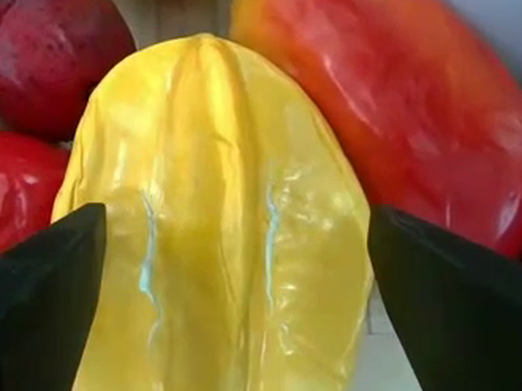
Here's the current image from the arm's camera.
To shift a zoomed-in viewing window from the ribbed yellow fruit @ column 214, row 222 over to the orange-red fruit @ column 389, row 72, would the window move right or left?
right
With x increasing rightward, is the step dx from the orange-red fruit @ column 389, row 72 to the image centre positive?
no
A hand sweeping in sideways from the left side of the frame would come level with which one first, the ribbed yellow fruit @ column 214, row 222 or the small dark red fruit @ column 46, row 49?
the small dark red fruit
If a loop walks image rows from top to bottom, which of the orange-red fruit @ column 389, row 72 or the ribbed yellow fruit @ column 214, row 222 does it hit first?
the orange-red fruit
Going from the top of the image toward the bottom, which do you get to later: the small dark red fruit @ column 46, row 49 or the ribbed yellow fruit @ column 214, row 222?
the ribbed yellow fruit
